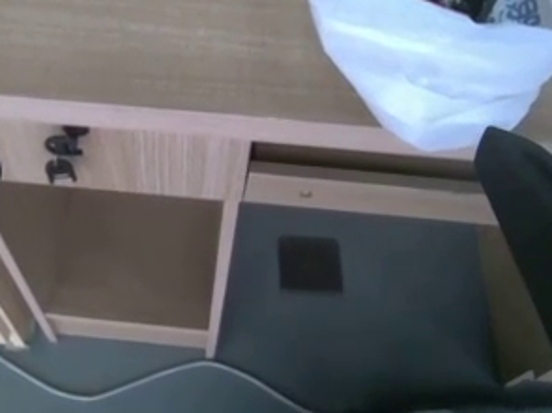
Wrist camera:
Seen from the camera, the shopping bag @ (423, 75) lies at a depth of forty-two centimetres.
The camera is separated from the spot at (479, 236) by one hundred thirty-one centimetres.
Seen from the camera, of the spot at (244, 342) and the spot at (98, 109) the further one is the spot at (244, 342).
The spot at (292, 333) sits one hundred fourteen centimetres from the camera.
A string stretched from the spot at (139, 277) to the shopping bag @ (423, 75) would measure seventy centimetres.
